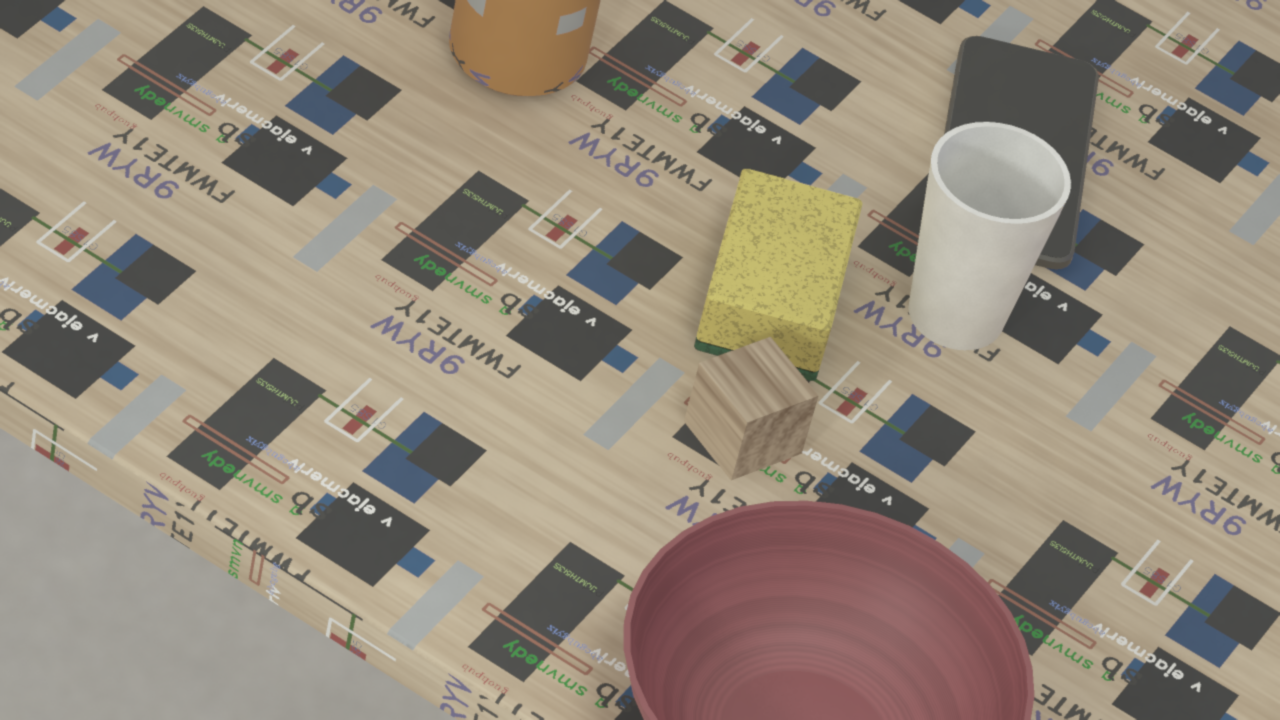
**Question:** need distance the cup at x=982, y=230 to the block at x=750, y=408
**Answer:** Approximately 0.15m.

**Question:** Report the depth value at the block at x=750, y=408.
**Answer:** Approximately 2.22m.

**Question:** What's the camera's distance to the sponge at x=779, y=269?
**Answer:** Approximately 2.29m.

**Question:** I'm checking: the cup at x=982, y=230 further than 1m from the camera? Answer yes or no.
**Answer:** Yes.

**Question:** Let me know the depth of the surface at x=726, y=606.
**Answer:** Approximately 2.16m.

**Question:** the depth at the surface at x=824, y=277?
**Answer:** Approximately 2.29m.

